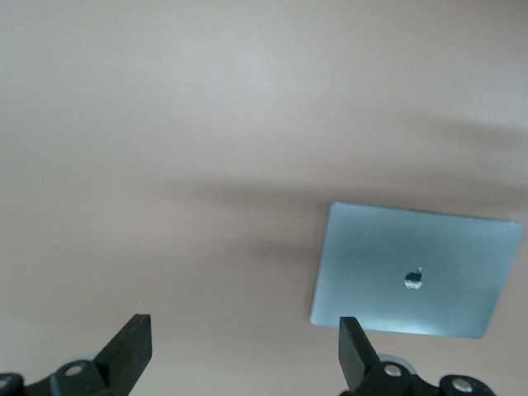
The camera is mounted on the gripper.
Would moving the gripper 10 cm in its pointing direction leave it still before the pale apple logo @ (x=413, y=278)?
Yes

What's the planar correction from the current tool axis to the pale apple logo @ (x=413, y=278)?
Right 24.4 cm and down 9.0 cm

